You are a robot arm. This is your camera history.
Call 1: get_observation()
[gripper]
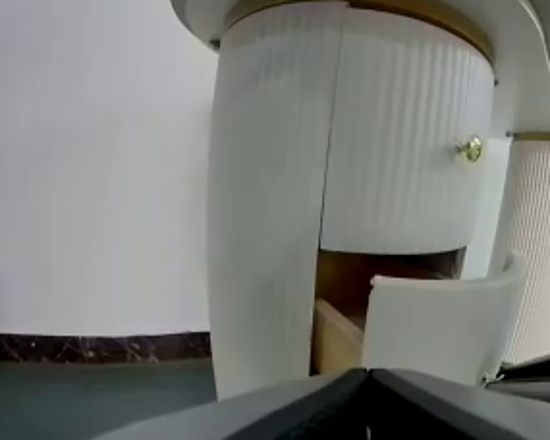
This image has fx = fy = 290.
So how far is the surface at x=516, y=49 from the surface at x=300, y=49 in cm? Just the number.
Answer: 26.1
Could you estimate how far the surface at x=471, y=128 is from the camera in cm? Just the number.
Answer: 24.5
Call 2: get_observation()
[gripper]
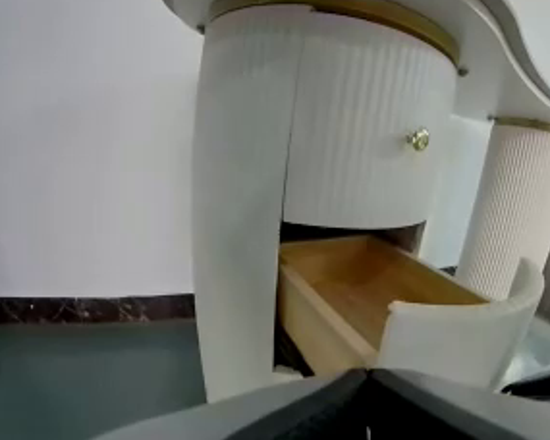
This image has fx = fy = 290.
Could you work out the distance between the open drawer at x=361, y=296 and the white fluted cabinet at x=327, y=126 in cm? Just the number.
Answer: 30.9
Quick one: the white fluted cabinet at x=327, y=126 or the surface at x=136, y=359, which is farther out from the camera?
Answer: surface at x=136, y=359
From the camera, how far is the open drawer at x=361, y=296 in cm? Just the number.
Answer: 47.5
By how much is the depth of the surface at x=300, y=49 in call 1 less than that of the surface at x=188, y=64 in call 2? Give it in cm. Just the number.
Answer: 46.8
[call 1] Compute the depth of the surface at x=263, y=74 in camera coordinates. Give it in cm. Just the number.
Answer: 27.3
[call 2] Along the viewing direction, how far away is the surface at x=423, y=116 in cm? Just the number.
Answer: 29.7
